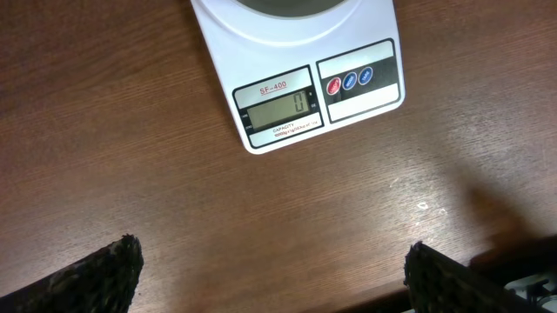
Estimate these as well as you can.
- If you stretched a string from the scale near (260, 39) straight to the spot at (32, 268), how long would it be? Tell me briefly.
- approx 31.4 centimetres
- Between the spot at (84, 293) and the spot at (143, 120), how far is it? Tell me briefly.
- I'd say 21.1 centimetres.
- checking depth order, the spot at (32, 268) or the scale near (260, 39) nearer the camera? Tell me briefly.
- The scale near (260, 39) is closer to the camera.
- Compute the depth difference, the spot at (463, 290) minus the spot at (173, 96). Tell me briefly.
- That's about -18.1 centimetres.
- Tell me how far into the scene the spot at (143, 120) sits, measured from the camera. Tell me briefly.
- Its depth is about 25.4 centimetres.
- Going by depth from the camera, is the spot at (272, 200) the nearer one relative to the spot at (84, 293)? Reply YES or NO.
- NO.
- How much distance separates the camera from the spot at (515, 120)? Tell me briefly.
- Roughly 28.7 centimetres.
